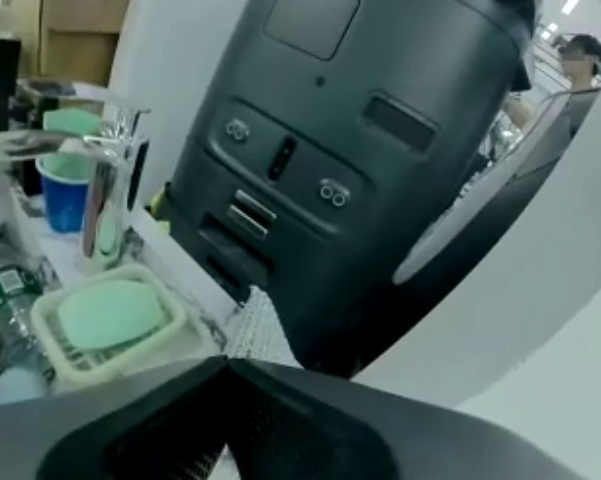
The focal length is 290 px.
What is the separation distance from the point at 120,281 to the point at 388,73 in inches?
18.60

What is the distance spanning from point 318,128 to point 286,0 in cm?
24.7

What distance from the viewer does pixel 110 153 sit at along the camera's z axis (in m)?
0.177

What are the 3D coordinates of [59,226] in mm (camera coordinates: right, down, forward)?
(-251, -10, 245)

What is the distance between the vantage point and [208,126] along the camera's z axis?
0.588 meters

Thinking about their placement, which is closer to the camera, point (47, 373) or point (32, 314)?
point (32, 314)

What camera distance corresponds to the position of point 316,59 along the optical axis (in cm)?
45.8

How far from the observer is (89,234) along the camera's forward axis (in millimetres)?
222

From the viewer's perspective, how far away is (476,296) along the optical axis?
328 mm

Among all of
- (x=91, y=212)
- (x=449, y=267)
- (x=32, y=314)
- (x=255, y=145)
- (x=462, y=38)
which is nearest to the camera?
(x=32, y=314)

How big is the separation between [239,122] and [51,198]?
40.1 centimetres

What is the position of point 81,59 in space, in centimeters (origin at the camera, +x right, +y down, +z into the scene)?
(-52.2, -44.8, 51.5)

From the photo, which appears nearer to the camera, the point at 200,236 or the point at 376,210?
the point at 376,210

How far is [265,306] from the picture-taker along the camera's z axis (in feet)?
0.454

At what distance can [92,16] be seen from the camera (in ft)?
1.453

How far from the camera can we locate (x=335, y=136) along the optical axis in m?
0.491

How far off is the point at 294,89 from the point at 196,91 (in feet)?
1.425

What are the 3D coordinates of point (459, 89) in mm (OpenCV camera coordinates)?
(253, -222, 413)

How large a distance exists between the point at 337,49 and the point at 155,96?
496 millimetres

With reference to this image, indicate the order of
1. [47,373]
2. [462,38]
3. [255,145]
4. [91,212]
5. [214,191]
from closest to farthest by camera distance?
[91,212], [47,373], [462,38], [255,145], [214,191]

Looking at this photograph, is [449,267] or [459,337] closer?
[459,337]

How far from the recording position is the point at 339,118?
1.572ft

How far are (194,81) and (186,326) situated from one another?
0.748 meters
